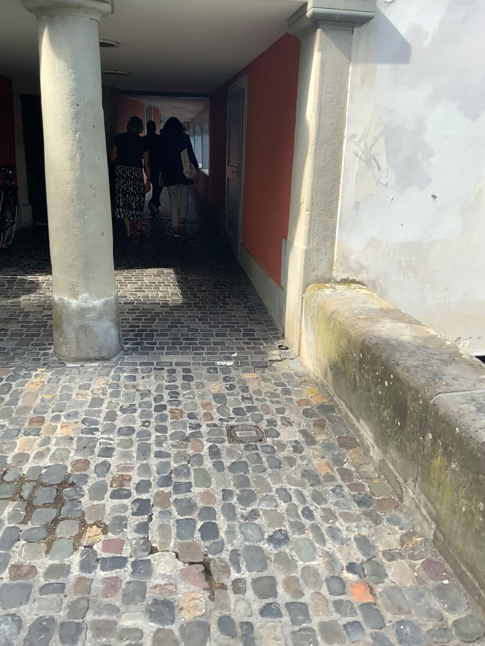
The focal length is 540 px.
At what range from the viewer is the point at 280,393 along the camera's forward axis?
329cm

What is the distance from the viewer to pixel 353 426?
2.86 m

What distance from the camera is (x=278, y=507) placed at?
230 cm

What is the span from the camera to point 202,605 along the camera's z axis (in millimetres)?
1791

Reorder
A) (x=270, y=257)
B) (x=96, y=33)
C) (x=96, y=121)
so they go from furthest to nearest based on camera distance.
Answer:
(x=270, y=257) → (x=96, y=33) → (x=96, y=121)

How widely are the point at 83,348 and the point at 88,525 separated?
1623 mm

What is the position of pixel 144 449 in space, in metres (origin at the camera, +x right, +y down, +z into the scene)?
(-0.48, 0.66, 2.65)

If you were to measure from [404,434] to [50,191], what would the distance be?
2494mm

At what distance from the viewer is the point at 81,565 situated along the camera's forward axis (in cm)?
192

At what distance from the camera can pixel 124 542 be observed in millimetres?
2045

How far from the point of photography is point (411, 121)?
11.2 feet

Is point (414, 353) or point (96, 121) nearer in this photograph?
point (414, 353)

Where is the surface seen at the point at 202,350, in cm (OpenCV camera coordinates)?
(-28, 25, 384)

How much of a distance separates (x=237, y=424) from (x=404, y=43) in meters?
2.50

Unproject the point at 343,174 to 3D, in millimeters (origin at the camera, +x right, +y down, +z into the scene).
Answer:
(659, -917, 3465)

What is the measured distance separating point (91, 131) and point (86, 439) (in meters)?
1.82

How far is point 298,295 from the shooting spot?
3.63 m

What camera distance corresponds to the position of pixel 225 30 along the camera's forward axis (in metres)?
4.03

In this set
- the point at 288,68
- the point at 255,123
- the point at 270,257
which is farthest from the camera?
the point at 255,123

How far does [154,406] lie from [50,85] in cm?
196

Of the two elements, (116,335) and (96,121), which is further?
(116,335)

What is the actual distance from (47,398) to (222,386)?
1.03 meters

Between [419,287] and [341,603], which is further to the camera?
[419,287]
